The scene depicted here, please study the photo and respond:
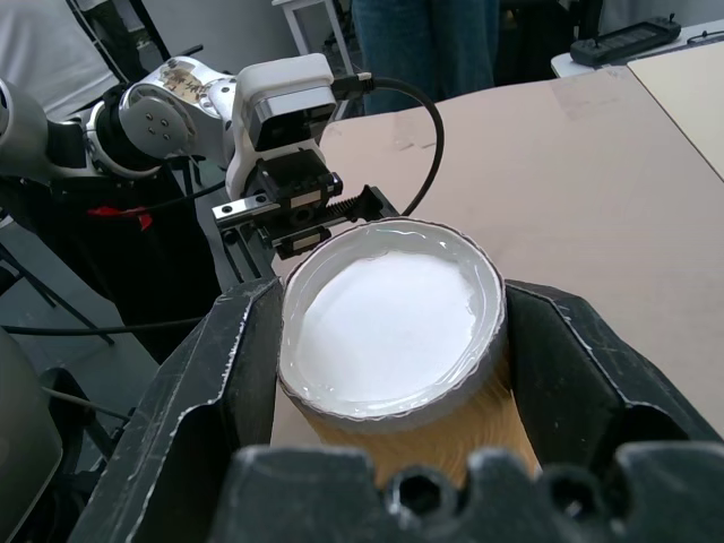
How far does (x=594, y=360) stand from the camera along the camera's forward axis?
0.208ft

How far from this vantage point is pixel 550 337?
7.6cm

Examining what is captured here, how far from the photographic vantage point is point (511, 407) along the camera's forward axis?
0.10 m

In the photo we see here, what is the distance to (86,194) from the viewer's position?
1.160ft

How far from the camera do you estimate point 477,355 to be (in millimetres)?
86

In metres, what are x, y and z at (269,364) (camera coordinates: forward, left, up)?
(0.091, 0.017, -0.019)

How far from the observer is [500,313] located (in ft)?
0.30

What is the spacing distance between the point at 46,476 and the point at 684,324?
44.4 centimetres

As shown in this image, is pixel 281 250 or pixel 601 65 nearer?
pixel 281 250

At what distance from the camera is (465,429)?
0.09m

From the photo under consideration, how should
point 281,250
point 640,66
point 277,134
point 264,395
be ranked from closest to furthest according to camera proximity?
point 264,395, point 277,134, point 281,250, point 640,66

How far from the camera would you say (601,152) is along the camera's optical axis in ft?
1.42

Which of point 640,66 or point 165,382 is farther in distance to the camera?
point 640,66

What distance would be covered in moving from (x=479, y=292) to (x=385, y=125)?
548 mm

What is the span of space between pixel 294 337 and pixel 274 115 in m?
0.14

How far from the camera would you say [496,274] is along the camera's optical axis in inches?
3.92

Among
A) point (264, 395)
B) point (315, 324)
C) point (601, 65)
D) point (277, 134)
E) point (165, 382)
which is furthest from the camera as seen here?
point (601, 65)

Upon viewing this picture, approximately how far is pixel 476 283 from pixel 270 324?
0.152ft

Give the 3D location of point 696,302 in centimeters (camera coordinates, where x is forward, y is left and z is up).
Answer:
(28.2, -21.6, -2.1)

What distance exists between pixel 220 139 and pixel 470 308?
0.26 meters

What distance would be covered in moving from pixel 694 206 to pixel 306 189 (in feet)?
1.00

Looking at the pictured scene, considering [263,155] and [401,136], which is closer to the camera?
[263,155]

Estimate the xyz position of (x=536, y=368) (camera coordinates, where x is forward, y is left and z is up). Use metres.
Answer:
(0.082, -0.033, -0.018)
